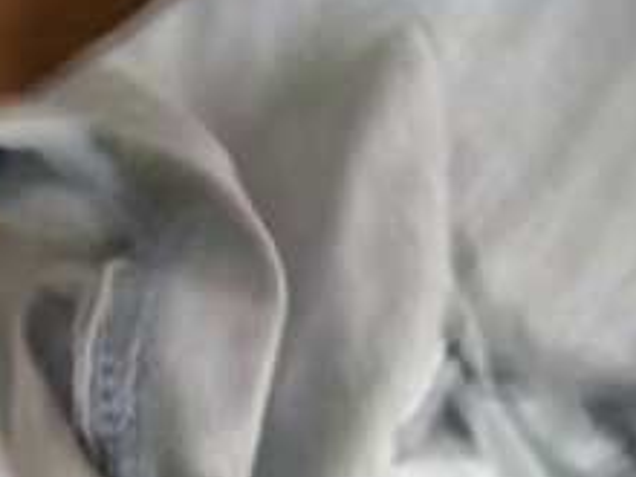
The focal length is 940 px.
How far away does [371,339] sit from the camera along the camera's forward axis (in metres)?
0.26

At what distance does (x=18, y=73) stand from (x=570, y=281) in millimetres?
168

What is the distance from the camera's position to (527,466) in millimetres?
284

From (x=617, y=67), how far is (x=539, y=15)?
2.5 cm

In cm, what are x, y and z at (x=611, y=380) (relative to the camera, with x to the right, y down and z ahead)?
(8.3, 4.0, 28.1)

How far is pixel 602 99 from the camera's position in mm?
263

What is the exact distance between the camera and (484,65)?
261mm

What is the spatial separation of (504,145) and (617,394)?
3.13 inches

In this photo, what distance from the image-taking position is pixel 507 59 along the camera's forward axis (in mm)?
261

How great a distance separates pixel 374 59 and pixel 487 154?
42 mm

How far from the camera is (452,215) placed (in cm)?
26.9

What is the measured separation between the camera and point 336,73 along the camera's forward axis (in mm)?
254

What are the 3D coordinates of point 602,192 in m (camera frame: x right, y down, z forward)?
(0.077, -0.013, 0.269)

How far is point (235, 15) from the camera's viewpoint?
0.25 meters

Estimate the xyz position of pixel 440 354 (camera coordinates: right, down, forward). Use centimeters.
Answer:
(3.4, 3.3, 27.5)

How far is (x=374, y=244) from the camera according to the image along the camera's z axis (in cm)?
25.5

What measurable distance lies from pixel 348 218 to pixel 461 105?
0.05 metres

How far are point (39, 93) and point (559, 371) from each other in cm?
17.0
